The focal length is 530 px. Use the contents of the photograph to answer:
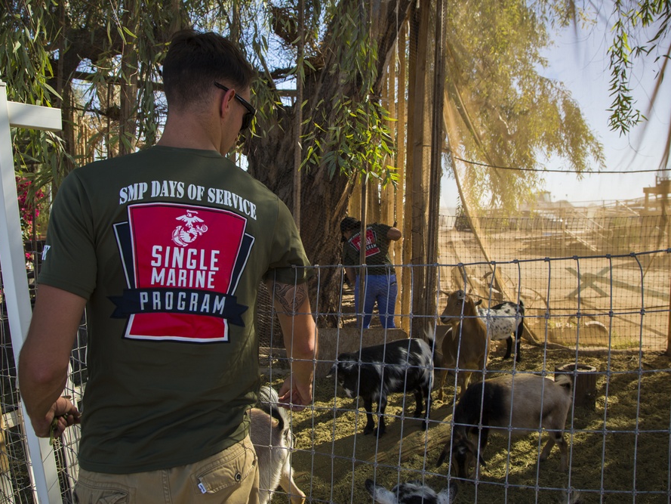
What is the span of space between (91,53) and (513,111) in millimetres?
5646

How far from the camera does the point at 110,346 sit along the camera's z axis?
1.32 metres

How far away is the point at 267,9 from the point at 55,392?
4.33m

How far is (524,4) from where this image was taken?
6.45 meters

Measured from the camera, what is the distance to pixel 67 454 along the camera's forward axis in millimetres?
2563

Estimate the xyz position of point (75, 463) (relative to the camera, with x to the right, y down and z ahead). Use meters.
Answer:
(-1.31, 1.06, 2.64)

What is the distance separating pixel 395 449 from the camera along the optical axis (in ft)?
13.9

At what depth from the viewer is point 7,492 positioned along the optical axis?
110 inches

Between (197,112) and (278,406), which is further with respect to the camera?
(278,406)

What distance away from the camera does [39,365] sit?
1.20m

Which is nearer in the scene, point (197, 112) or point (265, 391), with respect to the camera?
point (197, 112)

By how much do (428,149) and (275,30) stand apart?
8.16 ft

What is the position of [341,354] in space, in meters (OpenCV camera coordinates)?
(0.05, 0.90, 4.63)

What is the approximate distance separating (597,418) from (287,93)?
4799 mm

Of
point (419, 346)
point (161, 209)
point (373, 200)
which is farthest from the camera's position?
point (373, 200)

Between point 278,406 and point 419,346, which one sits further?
point 419,346

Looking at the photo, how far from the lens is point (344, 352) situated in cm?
532

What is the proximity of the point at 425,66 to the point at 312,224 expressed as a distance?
2354mm

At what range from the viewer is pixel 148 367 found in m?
1.32

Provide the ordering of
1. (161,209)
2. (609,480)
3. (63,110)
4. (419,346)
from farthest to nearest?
(63,110)
(419,346)
(609,480)
(161,209)

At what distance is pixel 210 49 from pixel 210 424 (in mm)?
1009

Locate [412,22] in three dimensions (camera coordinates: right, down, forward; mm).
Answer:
(891, -2656, 6140)

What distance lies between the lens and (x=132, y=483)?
131 centimetres
